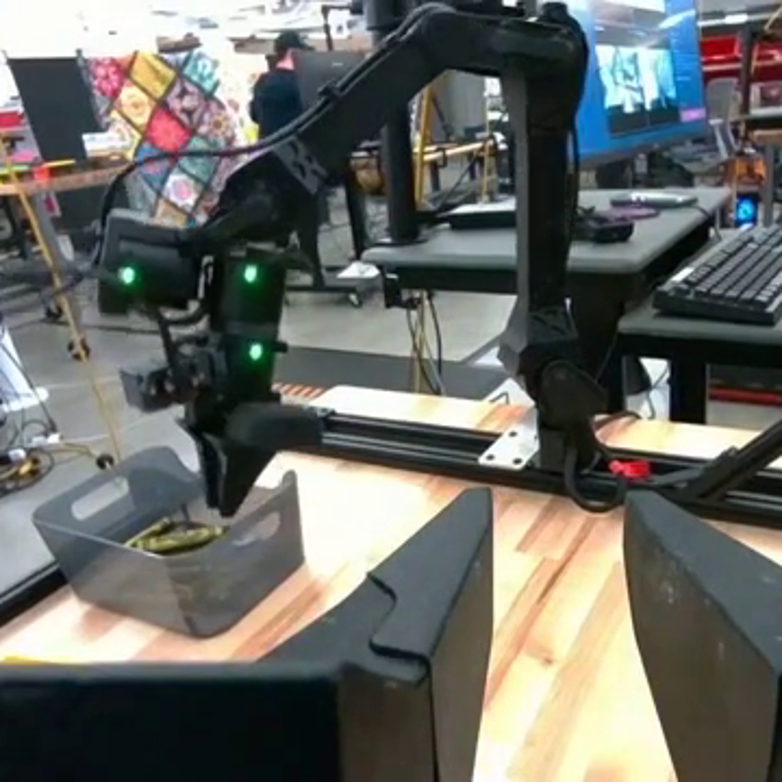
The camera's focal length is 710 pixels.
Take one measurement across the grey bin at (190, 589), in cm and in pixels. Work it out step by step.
Real size ≈ 22.2 cm
Opposite edges: (35, 514), (300, 565)
Size in the image = √((300 − 35)² + (565 − 514)²) = 270 px
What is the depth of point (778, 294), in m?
0.92
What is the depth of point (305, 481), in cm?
75.5
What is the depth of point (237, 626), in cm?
55.2
